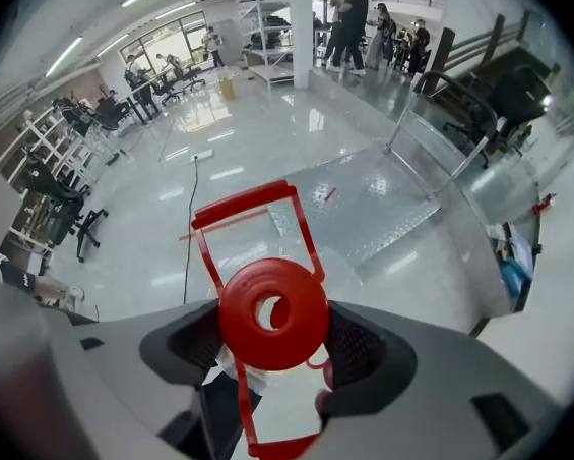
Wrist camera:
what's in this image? A wrist-camera view of a red, ring-shaped part with long red frames between dark gripper fingers, above a glossy pale floor in a workspace with chairs, shelves and people in the background.
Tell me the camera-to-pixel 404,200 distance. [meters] 0.80m
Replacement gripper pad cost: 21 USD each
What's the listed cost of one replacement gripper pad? One replacement gripper pad costs 21 USD.
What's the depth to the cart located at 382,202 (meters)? 0.80m
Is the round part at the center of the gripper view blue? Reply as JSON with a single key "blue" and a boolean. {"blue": false}
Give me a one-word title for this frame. Workshop
